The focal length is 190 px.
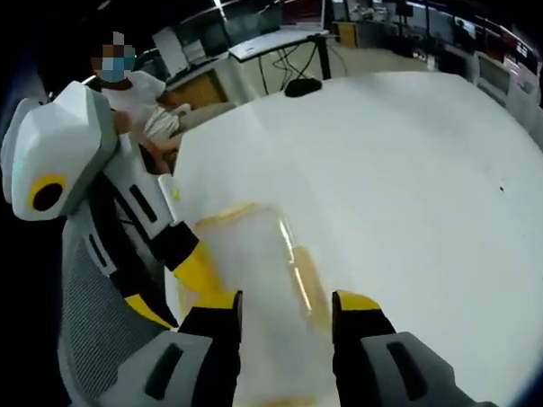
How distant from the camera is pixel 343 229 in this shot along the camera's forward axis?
20.8cm

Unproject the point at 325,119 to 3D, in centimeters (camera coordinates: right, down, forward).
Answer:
(10.3, -16.5, 33.4)

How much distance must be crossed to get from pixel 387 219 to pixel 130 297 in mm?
268

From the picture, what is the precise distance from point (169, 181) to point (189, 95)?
74.34 inches

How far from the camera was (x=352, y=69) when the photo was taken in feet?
6.664

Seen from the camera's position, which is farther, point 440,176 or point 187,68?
point 187,68

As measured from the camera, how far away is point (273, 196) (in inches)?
10.36

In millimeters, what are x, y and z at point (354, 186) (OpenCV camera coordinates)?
(109, -23, 234)

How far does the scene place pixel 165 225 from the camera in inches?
3.91

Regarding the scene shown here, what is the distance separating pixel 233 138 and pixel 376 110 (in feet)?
1.002

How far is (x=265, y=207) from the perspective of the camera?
25.8 centimetres

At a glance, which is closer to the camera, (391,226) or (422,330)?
(422,330)

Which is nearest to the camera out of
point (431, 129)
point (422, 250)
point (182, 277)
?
point (182, 277)

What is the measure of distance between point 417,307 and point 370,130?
0.285 meters

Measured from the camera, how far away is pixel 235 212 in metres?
0.268

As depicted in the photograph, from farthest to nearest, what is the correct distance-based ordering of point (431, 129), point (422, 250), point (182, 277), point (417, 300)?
1. point (431, 129)
2. point (422, 250)
3. point (417, 300)
4. point (182, 277)

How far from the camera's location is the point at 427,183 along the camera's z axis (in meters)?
0.201

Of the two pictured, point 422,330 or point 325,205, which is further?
point 325,205

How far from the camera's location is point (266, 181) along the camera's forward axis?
11.15 inches

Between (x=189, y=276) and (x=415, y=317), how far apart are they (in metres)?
0.212

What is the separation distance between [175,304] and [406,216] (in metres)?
0.324

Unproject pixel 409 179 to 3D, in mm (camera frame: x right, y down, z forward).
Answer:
(191, -36, 214)

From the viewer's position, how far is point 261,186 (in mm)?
280
